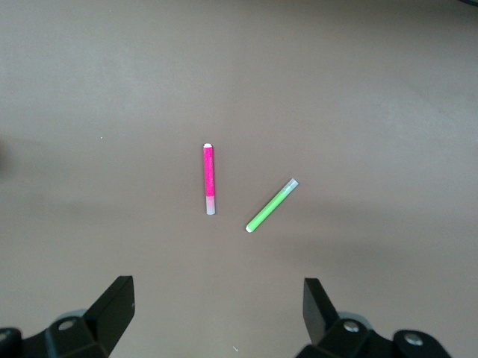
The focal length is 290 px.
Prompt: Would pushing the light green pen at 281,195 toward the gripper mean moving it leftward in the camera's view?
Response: yes

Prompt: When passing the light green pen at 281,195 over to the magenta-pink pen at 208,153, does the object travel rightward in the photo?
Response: no

